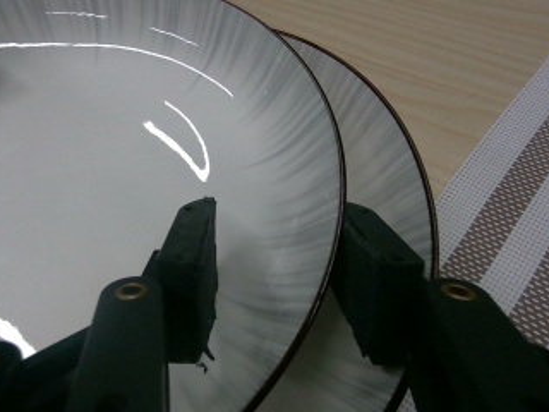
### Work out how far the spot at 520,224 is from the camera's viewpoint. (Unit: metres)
0.138

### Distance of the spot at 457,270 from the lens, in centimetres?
13.1

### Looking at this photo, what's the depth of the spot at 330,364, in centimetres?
9.1

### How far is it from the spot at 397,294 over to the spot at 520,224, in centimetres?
9.1

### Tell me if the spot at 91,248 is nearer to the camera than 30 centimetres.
yes

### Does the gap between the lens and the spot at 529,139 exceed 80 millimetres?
yes

